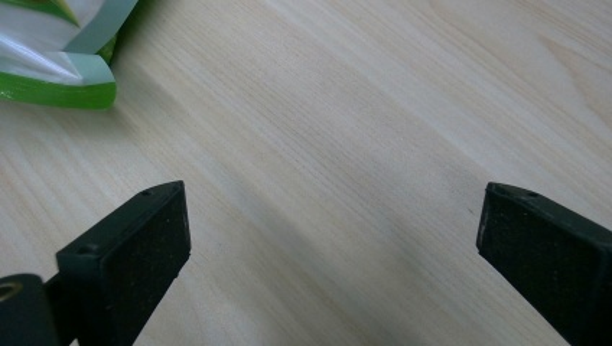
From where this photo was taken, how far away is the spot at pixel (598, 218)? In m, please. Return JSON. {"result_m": 0.125}
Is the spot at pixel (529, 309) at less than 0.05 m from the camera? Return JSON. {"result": false}
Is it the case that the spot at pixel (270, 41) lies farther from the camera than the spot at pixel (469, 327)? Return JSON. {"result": true}
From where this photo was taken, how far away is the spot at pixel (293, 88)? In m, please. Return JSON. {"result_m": 0.144}
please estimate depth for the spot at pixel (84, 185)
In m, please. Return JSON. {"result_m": 0.137}
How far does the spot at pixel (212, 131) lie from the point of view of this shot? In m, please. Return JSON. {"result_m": 0.141}
